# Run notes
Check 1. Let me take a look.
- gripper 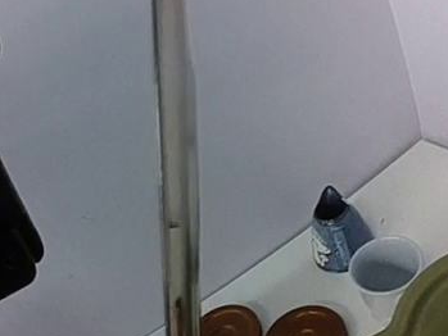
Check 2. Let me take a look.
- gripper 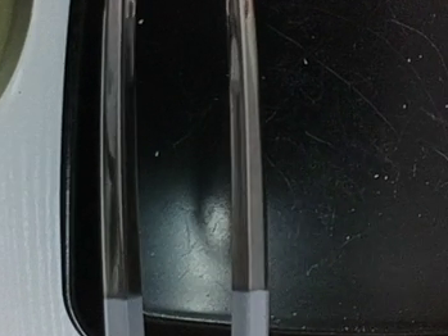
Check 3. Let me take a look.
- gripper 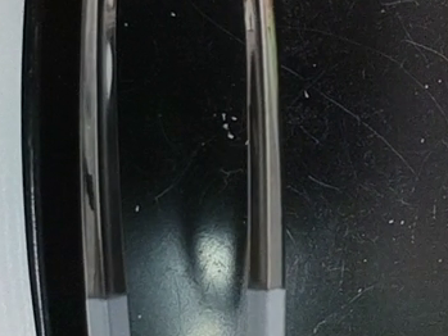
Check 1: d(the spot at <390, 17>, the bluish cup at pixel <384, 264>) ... 41.0 cm
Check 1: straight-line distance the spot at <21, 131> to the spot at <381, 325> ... 49.9 cm
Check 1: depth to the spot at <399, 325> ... 22.2 cm
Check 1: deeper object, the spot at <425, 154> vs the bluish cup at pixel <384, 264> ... the spot at <425, 154>
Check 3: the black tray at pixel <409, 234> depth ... 16.4 cm
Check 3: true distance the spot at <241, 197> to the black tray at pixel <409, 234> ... 7.0 cm
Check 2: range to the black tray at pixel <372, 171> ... 19.0 cm
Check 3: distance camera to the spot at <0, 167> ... 15.8 cm
